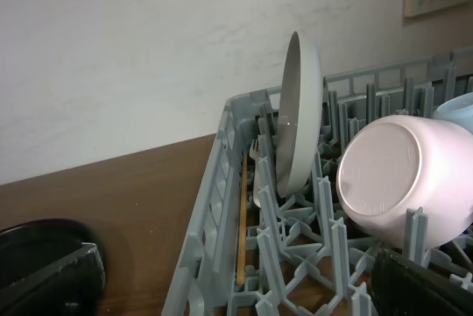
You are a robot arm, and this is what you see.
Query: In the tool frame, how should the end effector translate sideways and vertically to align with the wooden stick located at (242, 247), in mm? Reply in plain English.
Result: Aligning the claw with the wooden stick located at (242, 247) in the end effector's frame takes 5 mm right and 139 mm down.
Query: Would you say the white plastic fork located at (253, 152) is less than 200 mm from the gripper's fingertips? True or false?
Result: False.
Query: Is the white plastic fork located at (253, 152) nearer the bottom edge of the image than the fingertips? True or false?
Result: False.
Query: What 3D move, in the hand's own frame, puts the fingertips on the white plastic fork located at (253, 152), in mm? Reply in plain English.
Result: The fingertips will meet the white plastic fork located at (253, 152) after a gripper-frame move of 24 mm right, 110 mm down and 344 mm forward.
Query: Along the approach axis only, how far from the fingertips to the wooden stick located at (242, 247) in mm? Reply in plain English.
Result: Projected onto the approach axis, the distance from the fingertips to the wooden stick located at (242, 247) comes to 161 mm.
